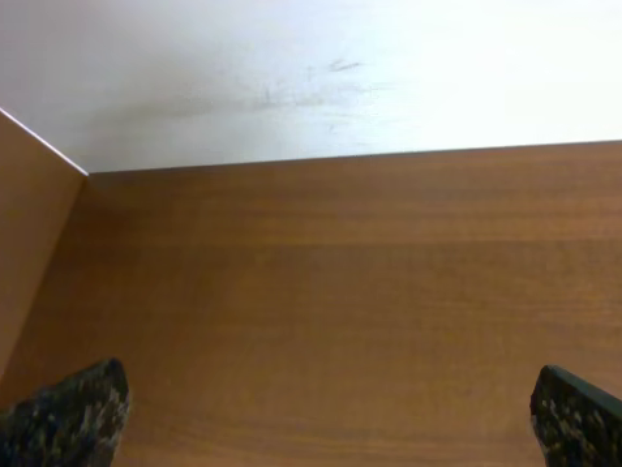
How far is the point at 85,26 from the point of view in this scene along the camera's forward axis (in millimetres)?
507

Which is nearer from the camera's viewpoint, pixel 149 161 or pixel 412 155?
pixel 412 155

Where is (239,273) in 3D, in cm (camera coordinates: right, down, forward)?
(-10.2, 5.7, 61.7)

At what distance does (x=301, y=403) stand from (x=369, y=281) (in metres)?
0.173

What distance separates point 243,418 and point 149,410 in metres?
0.133

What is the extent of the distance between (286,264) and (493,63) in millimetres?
365

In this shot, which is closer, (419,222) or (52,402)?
(52,402)

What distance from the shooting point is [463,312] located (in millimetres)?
502

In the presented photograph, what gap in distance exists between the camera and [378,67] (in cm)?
49.7

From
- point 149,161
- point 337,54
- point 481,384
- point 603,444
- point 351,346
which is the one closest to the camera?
point 603,444

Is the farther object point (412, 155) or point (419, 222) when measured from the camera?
point (412, 155)

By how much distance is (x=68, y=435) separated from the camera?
7.8cm

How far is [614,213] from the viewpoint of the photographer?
19.82 inches

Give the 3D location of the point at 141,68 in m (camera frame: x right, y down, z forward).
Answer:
(-0.216, -0.211, 0.555)

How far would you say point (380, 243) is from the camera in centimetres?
57.6

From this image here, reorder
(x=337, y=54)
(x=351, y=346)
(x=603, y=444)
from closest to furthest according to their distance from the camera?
(x=603, y=444) → (x=337, y=54) → (x=351, y=346)

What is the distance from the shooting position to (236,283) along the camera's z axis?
610mm

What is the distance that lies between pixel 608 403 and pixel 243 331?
532mm

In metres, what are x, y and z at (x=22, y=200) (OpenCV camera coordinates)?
(-0.455, -0.053, 0.696)

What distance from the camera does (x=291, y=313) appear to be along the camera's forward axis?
0.565m

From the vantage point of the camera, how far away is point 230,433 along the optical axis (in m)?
0.515

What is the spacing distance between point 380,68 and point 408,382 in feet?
1.217

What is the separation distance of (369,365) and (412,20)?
0.391 metres
